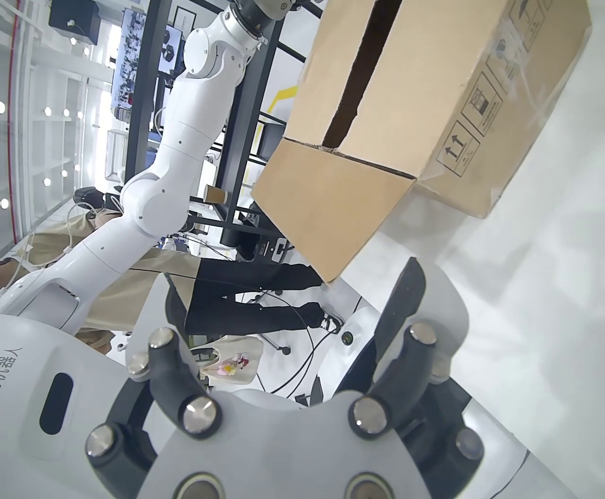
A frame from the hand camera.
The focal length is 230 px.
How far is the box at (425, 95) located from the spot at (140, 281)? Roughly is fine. 107 centimeters.
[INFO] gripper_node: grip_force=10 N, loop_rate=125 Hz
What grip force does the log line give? 10 N
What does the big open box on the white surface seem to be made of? Brown cardboard
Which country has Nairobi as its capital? Nairobi is the capital of Kenya.
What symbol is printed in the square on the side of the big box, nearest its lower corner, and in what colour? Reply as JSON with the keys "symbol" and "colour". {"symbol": "two arrows", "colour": "black"}
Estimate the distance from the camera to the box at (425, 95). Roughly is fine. 20 centimeters.
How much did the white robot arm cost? The photo doesn't show what the robot arm cost, so I can't tell.
